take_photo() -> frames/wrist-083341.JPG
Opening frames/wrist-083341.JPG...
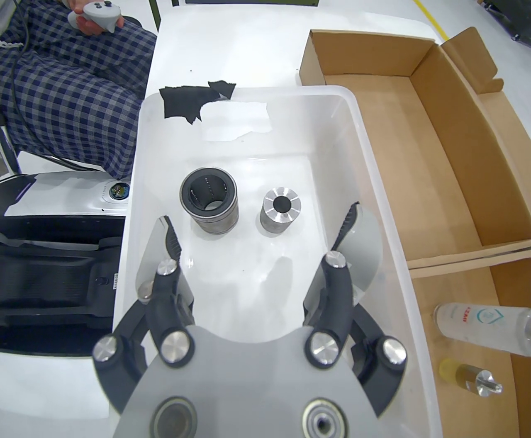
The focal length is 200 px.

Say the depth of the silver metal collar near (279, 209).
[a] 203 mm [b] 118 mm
a
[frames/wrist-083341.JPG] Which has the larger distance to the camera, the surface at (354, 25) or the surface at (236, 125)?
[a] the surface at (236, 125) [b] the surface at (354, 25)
b
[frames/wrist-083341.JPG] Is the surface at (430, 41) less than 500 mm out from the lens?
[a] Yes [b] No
a
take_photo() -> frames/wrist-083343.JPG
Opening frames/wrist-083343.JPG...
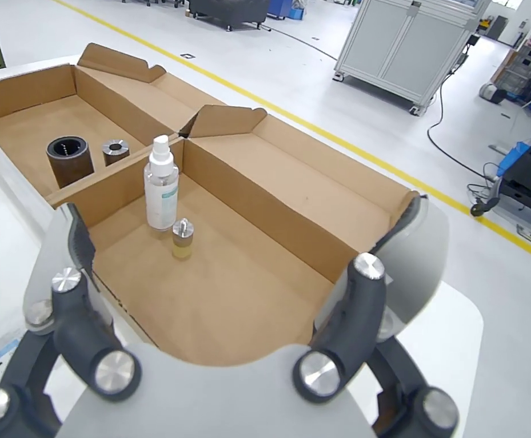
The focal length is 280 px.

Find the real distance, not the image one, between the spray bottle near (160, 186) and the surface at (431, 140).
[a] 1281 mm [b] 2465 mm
b
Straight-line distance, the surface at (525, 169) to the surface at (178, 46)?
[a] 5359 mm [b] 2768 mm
b
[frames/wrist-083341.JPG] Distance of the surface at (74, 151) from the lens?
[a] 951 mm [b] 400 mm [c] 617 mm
b
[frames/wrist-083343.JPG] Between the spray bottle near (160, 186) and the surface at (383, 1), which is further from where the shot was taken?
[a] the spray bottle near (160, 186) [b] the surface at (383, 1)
b
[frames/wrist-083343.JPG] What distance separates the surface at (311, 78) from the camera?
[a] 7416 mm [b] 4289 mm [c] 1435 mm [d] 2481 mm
d
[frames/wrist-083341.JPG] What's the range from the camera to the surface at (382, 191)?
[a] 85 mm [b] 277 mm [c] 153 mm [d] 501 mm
c
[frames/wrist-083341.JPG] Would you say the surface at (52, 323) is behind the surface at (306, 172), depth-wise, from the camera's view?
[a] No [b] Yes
b
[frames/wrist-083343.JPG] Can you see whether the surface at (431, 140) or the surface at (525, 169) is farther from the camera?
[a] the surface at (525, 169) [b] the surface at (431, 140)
b
